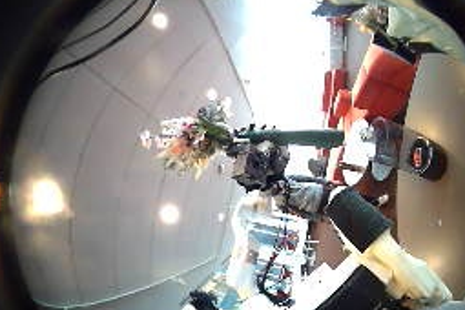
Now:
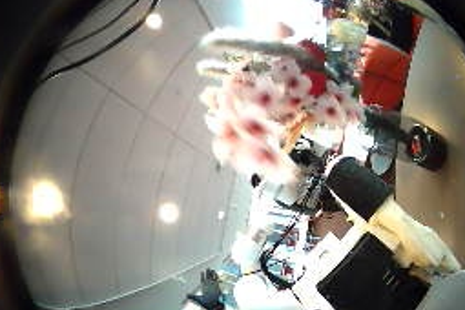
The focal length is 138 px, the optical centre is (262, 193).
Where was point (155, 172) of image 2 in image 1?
[158, 172]
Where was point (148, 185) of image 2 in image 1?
[150, 185]
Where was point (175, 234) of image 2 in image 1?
[176, 235]
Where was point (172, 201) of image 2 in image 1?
[173, 202]
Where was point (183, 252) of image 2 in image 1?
[183, 253]
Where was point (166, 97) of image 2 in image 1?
[170, 98]
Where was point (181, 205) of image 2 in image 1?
[182, 206]
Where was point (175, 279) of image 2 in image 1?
[175, 280]
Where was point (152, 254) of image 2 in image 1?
[152, 254]
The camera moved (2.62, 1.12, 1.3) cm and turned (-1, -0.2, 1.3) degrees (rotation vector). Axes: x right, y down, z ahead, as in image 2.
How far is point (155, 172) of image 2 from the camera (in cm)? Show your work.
In image 1: (158, 172)
Lens distortion: too large to triangulate
Depth by eye: about 145.4 cm
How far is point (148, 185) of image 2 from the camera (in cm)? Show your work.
In image 1: (150, 185)
Lens distortion: too large to triangulate
Depth by eye: about 137.2 cm
